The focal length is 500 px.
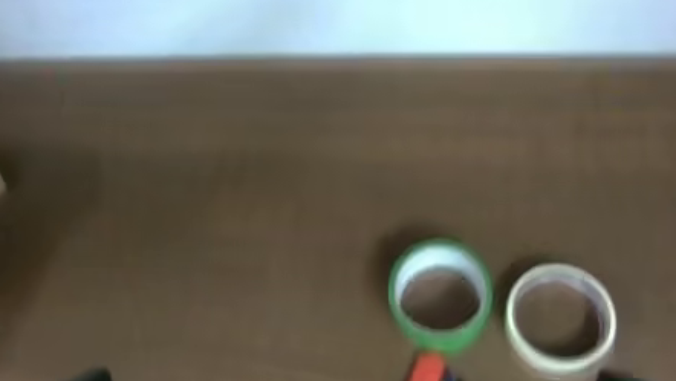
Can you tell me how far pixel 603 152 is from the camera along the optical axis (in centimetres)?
51.2

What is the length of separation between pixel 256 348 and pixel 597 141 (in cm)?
41.4

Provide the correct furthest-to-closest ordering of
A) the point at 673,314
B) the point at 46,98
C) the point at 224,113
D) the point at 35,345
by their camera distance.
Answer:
the point at 46,98 → the point at 224,113 → the point at 35,345 → the point at 673,314

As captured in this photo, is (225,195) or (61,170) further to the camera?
(61,170)

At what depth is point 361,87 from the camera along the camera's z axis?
2.011 ft

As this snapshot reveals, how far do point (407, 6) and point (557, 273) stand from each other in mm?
323

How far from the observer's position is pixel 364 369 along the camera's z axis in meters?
0.46

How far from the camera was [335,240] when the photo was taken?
0.52 m

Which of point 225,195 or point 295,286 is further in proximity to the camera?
point 225,195

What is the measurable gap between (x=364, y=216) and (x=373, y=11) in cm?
23.3

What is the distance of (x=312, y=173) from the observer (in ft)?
1.86

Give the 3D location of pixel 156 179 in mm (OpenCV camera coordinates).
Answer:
(-216, -12, 606)

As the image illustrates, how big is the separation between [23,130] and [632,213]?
0.75 meters

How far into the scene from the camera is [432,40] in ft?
1.93

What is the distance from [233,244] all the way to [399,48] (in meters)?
0.31

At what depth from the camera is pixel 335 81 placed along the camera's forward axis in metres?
0.62

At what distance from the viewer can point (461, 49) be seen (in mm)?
595

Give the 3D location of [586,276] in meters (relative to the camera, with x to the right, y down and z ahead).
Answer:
(0.224, 0.077, 0.434)

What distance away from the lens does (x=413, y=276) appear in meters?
0.49

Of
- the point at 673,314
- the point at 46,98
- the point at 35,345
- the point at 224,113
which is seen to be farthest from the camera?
the point at 46,98

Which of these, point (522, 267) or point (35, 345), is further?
point (35, 345)

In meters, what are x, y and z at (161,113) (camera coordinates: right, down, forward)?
(-0.227, -0.098, 0.654)

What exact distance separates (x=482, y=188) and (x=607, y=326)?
0.18m
